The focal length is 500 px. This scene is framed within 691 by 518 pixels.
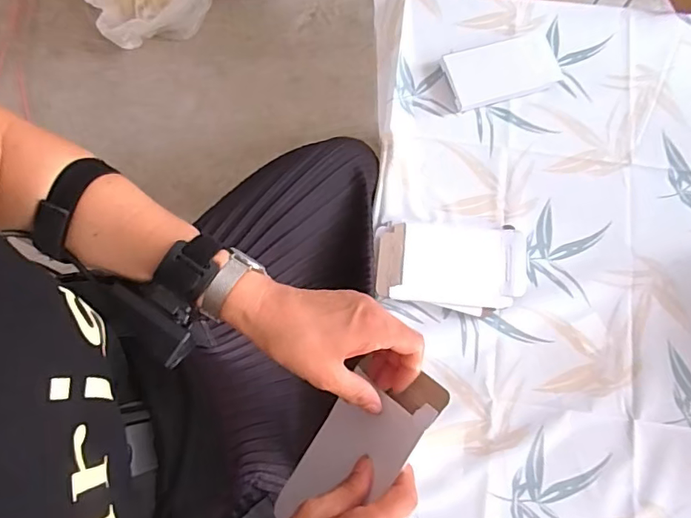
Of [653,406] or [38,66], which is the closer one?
[653,406]

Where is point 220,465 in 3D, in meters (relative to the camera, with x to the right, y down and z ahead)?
(-0.117, 0.194, 0.471)

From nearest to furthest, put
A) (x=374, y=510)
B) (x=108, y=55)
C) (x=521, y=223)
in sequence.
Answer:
(x=374, y=510), (x=521, y=223), (x=108, y=55)

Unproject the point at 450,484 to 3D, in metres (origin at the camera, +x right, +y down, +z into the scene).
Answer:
(0.125, 0.268, 0.597)

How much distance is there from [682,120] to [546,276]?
0.322 meters

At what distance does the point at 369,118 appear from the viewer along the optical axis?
4.139 ft

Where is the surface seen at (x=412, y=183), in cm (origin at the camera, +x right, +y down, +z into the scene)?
(9.2, -10.5, 69.2)

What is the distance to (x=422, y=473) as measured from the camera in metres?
0.601

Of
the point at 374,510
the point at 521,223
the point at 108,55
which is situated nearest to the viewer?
the point at 374,510

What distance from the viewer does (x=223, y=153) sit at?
124.8cm

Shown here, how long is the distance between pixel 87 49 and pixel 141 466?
1.253 metres

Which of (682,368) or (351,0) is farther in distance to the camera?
(351,0)

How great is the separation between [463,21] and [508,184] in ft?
0.898

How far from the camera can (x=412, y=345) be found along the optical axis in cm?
38.8

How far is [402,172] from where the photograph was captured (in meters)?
0.691

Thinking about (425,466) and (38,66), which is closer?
(425,466)

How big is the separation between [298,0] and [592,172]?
940mm

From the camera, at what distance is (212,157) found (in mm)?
1245

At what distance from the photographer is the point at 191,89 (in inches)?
49.26

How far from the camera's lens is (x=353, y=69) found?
1288mm

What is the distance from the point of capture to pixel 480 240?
0.667 meters

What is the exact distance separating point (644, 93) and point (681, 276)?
27.6cm

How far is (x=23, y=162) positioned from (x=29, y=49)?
124.2cm
